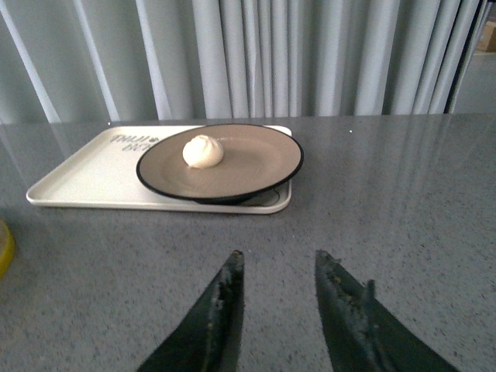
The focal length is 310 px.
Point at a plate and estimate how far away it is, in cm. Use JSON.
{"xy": [262, 156], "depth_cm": 46.6}
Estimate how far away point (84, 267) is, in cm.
32.5
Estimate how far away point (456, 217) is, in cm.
36.2
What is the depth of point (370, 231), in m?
0.352
